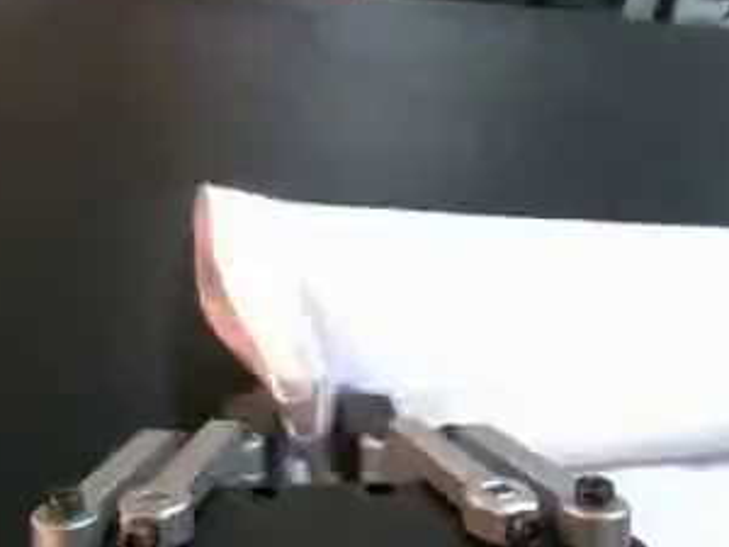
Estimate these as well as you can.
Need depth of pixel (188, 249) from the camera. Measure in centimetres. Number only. 28.0
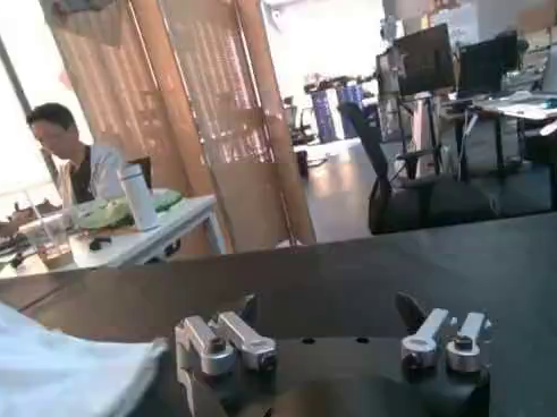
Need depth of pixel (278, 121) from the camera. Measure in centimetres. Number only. 231.9
